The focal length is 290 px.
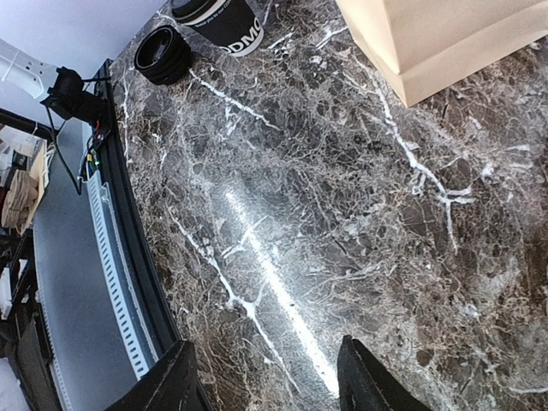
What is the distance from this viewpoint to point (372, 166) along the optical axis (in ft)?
0.854

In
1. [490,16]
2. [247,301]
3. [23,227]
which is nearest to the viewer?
[490,16]

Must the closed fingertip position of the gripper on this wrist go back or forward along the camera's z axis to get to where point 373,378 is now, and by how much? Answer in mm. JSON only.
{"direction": "back", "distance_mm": 28}

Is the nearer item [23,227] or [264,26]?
[264,26]

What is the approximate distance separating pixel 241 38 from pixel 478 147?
310 mm

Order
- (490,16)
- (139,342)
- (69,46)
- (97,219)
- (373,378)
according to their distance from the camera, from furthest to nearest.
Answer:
(69,46) → (97,219) → (139,342) → (490,16) → (373,378)

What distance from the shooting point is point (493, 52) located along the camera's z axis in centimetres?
19.7

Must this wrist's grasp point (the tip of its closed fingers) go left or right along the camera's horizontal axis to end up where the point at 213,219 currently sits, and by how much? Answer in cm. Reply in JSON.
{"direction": "left", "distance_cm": 6.2}

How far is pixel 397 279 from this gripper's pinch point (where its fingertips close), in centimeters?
17.7

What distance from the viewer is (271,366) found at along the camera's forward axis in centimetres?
26.8

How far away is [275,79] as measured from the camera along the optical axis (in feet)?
1.112

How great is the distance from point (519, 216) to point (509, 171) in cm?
4.0

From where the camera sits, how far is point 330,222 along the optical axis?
0.271 meters

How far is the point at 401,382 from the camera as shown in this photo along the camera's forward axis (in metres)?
0.206

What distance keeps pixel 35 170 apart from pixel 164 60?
71.1 centimetres

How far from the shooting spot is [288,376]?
0.257 metres

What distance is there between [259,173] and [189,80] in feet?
0.737

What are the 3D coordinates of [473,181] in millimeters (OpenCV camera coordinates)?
(179, -21, 210)

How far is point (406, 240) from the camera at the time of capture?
0.763 feet

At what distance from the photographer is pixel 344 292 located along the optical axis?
25.0 cm

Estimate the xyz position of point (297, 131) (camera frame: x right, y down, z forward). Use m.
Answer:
(0.034, -0.080, 0.308)

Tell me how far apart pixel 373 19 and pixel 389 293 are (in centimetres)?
22.0

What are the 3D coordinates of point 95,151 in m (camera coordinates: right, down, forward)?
(-0.355, -0.114, 0.533)

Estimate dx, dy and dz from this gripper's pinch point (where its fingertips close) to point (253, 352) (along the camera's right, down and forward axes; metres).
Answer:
(-0.013, 0.101, 0.187)

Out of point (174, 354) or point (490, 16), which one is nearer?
point (174, 354)

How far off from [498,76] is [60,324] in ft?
2.792

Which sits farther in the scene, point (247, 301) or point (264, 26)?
point (264, 26)
